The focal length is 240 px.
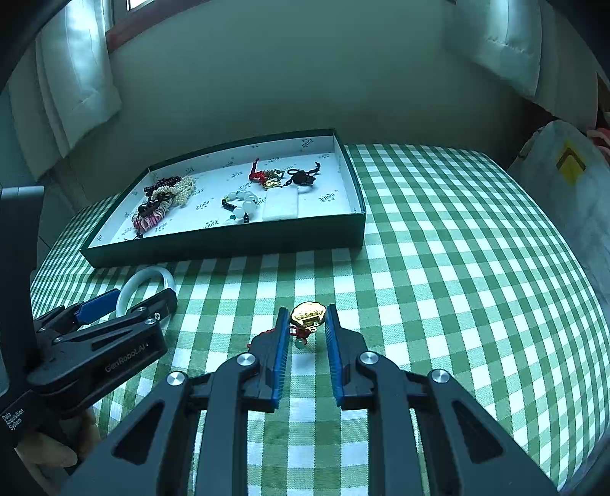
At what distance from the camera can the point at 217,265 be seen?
0.634ft

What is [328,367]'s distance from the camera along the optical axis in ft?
0.419

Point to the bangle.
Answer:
[147,281]

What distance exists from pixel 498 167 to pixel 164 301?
497mm

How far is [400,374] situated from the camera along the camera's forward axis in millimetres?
67

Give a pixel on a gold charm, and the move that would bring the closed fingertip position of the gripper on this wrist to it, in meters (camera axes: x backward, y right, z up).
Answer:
(307,315), offset (0.002, -0.001, 0.005)

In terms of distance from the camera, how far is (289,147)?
32.2 cm

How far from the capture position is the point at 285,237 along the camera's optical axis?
0.180 meters

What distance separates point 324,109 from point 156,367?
0.516 metres

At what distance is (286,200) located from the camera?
23.7 centimetres

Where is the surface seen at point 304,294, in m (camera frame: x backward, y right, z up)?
(-0.165, -0.003, -0.026)

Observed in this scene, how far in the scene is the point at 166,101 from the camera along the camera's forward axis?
0.372 metres

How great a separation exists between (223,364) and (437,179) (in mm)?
309

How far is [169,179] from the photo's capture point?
319 mm

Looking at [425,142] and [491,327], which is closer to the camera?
[491,327]

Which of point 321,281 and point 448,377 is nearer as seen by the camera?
point 448,377

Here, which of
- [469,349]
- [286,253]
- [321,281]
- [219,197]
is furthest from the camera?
[219,197]

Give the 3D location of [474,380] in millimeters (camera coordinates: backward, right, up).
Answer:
(-104, 105, -78)

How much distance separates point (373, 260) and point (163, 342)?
157 mm
